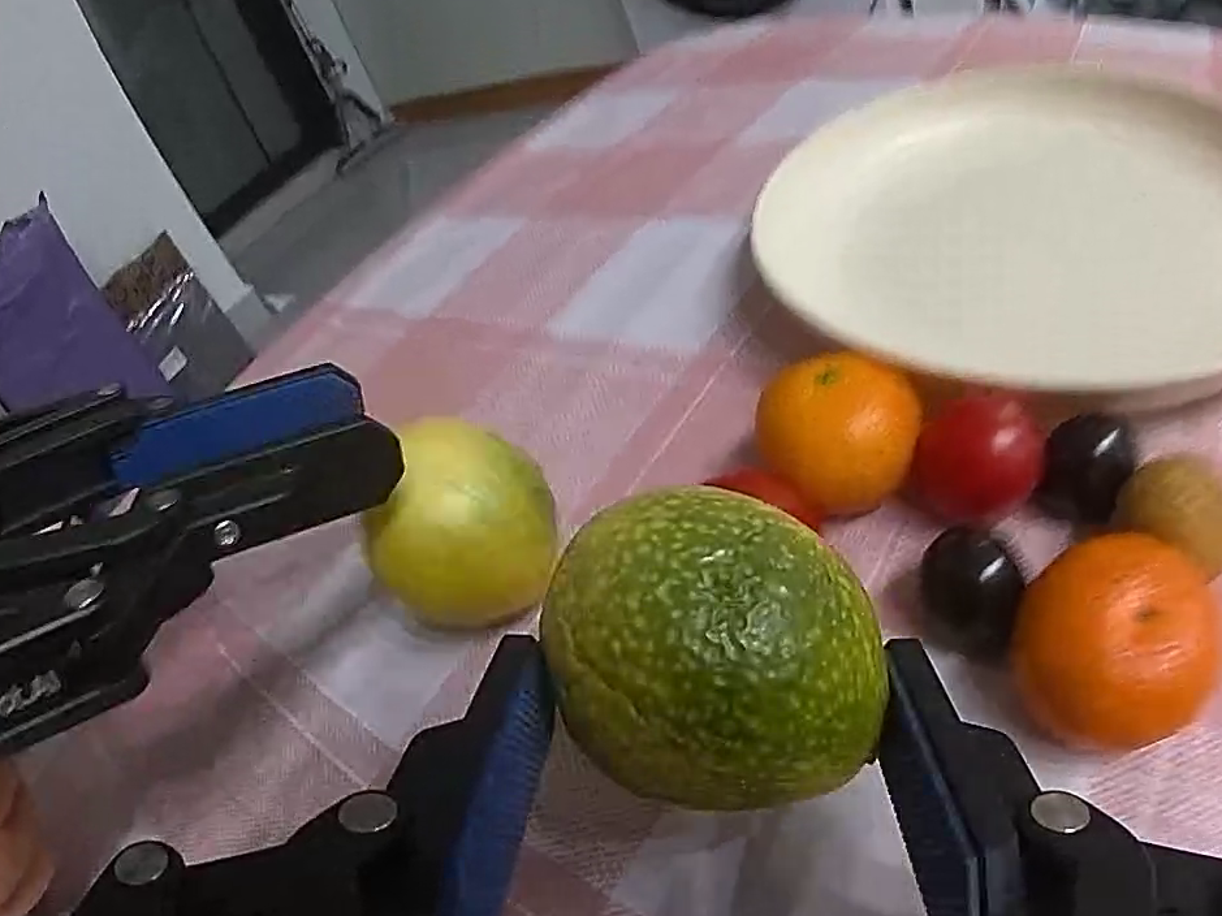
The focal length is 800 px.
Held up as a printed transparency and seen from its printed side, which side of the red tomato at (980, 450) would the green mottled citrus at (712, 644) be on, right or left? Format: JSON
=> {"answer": "left"}
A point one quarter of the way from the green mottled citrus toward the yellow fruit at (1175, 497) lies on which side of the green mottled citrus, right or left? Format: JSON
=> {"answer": "right"}
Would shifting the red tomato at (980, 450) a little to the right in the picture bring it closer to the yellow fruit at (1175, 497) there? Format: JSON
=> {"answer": "yes"}
